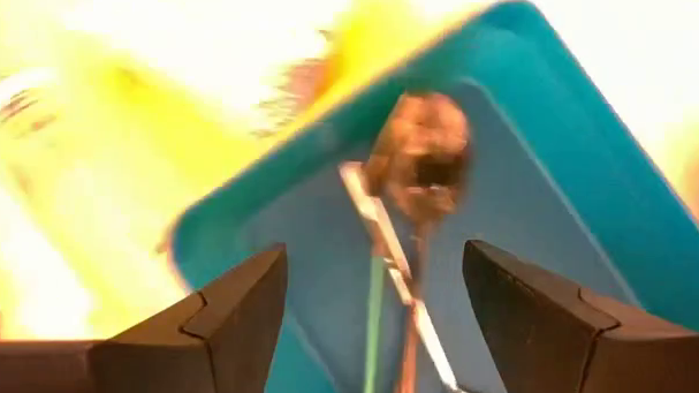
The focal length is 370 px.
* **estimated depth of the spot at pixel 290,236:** 22 cm
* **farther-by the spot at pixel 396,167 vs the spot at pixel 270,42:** 3 cm
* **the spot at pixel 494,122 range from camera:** 21 cm
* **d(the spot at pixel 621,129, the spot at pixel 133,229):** 26 cm
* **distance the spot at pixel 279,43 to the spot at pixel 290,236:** 10 cm
